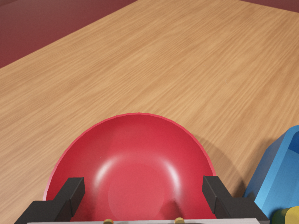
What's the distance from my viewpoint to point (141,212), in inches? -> Close to 7.1 in.
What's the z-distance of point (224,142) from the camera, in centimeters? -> Point (224,142) sits about 22.4 cm away.
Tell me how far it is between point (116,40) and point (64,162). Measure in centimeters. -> Somewhere around 32.4 cm.
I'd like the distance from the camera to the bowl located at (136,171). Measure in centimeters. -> Depth: 20.7 cm.
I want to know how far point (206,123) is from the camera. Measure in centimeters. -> That's 24.4 cm.
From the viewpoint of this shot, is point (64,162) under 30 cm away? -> Yes
